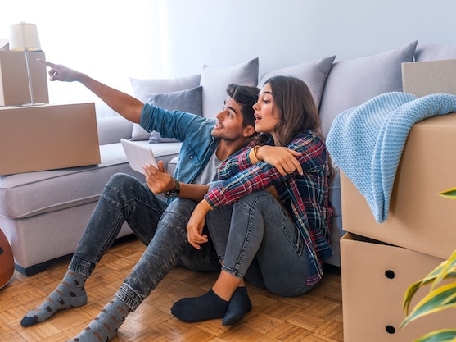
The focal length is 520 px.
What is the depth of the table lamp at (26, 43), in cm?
220.7
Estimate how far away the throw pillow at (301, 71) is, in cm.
233.6
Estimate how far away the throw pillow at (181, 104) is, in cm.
279.9
